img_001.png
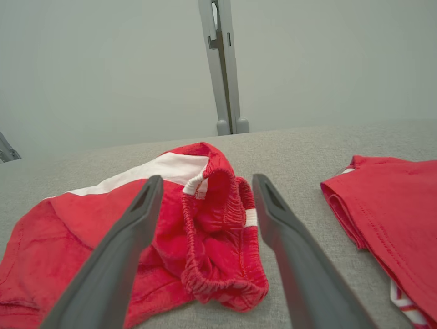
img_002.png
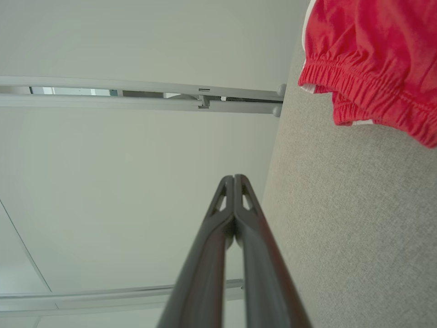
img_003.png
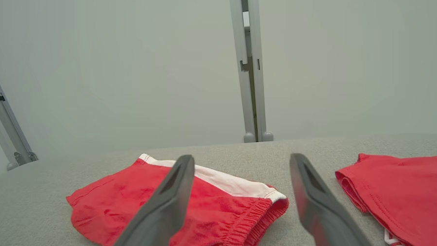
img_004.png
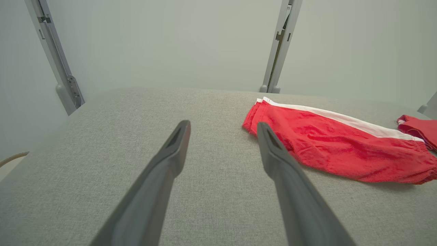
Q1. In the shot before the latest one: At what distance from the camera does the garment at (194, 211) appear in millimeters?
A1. 246 millimeters

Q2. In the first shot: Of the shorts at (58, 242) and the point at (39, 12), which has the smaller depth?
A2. The shorts at (58, 242)

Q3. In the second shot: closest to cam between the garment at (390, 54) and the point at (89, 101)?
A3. The garment at (390, 54)

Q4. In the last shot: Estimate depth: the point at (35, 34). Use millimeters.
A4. 551 millimeters

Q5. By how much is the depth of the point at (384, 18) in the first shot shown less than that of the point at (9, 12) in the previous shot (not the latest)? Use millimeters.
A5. 311 millimeters

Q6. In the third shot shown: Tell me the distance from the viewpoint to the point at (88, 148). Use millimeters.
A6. 1048 millimeters

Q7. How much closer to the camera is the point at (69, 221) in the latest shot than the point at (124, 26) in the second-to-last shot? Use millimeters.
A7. 661 millimeters

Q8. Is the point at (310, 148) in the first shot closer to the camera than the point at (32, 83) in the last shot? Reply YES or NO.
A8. YES

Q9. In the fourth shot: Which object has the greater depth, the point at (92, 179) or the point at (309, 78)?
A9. The point at (309, 78)

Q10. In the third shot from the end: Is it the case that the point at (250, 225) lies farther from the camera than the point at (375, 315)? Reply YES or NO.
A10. NO

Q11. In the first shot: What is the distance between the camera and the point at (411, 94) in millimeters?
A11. 681 millimeters

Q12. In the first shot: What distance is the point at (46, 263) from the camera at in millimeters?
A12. 213 millimeters

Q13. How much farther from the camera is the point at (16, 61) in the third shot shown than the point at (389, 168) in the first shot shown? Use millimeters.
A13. 706 millimeters

